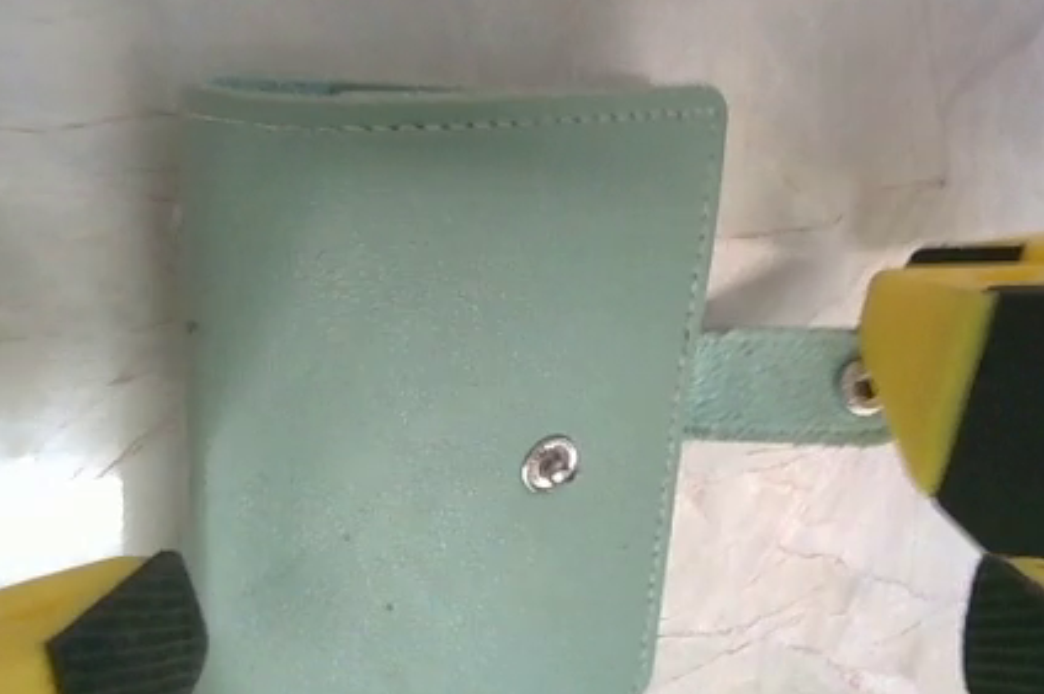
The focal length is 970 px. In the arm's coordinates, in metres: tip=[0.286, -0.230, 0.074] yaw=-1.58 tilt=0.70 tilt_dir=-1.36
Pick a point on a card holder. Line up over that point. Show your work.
Card holder: at (441, 390)
Spot straight below the gripper: (409, 473)
Gap right in the picture ~ 0.005 m
Gap up in the picture ~ 0.010 m
Picture right, in the arm's axes = (cos(yaw), sin(yaw)) = (cos(-1.58), sin(-1.58)) = (-0.009, -1.000)
Picture up, in the arm's axes = (-sin(yaw), cos(yaw)) = (1.000, -0.009)
Move = gap right * picture right + gap up * picture up = 0.005 * (-0.009, -1.000) + 0.010 * (1.000, -0.009) = (0.010, -0.005) m
New position = tip + move = (0.286, -0.230) + (0.010, -0.005) = (0.296, -0.235) m
Length of the move = sqrt(0.010**2 + (-0.005)**2) = 0.011 m
Already lined up (within 0.02 m)? 0.011 < 0.02, so yes
